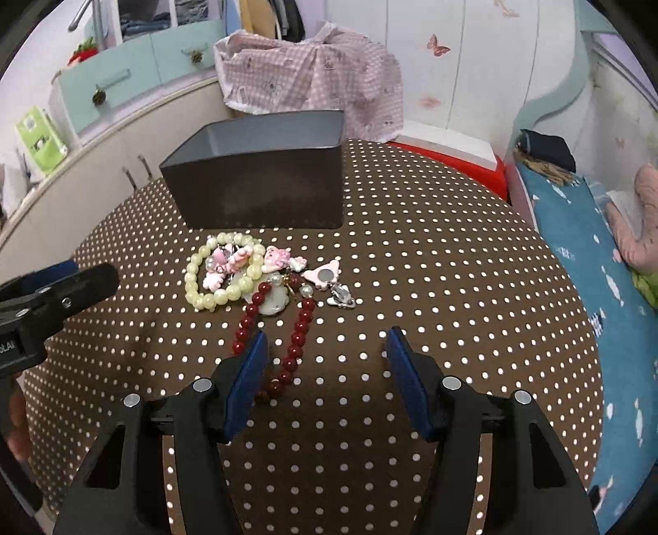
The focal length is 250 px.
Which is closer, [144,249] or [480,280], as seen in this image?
[480,280]

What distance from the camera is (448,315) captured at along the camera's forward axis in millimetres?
145

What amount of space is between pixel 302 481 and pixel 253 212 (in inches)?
7.18

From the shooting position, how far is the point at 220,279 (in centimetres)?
16.3

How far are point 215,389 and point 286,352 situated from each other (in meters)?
0.065

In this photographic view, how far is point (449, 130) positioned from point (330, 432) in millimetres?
1549

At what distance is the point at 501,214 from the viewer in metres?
0.204

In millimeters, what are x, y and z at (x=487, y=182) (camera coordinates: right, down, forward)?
(781, -438, 975)

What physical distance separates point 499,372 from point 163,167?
0.272 meters

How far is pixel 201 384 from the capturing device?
73mm

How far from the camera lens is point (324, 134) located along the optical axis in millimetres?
220

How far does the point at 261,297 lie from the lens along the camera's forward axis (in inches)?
5.78

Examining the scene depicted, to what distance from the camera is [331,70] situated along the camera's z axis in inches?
24.66

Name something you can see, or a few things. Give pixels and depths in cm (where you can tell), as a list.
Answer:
- open dark grey box (263, 189): 17.1 cm
- red-and-white box (452, 144): 101.4 cm
- pale green bead bracelet (197, 283)
- blue sheet (584, 263)
- dark red bead bracelet (297, 329)
- round brown polka-dot table (431, 263): 17.1 cm

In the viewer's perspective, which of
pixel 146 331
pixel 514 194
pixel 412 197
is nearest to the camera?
pixel 146 331

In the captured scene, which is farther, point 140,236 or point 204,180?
point 140,236

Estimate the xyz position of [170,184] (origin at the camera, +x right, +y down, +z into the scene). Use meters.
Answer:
(-0.123, -0.073, 0.169)

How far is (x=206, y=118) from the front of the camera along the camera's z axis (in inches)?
30.78
